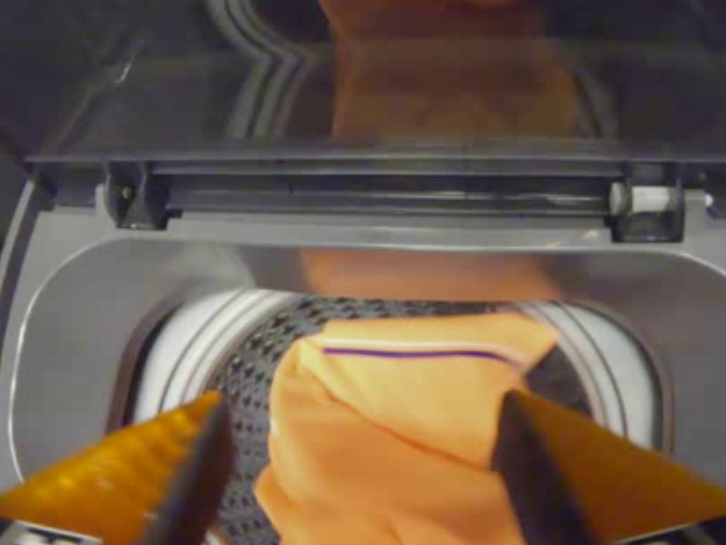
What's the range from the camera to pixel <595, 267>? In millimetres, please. 213 mm
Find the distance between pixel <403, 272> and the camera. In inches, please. 9 in
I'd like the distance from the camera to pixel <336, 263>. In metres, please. 0.24 m
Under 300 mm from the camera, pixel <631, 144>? yes
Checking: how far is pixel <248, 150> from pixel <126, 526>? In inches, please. 7 in
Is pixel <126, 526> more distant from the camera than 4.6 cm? yes
